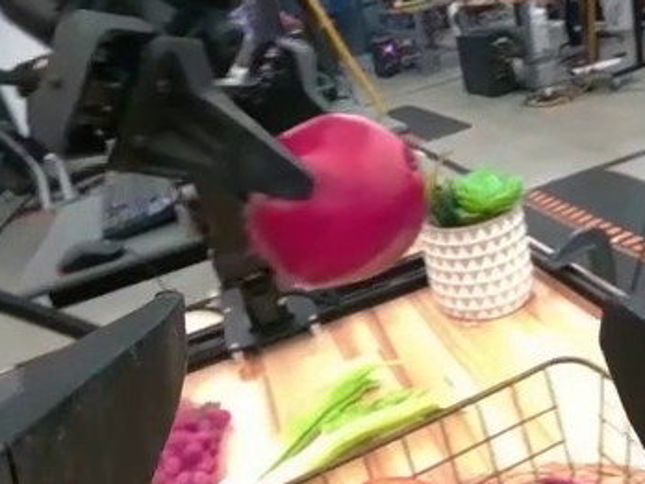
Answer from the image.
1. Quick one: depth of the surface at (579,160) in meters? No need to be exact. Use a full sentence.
Looking through the camera, the surface at (579,160) is about 3.3 metres away.
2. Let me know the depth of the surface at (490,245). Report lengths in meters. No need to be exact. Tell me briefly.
The camera depth at the surface at (490,245) is 0.7 metres.
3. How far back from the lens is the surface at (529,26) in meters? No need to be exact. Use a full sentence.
The surface at (529,26) has a depth from the camera of 4.8 metres.
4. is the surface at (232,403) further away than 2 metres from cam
No
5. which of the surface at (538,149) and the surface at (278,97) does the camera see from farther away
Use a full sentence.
Out of the surface at (538,149) and the surface at (278,97), the one further from the camera is the surface at (538,149).
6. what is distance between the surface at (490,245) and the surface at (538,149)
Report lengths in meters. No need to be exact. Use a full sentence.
distance from the surface at (490,245) to the surface at (538,149) is roughly 3.2 metres
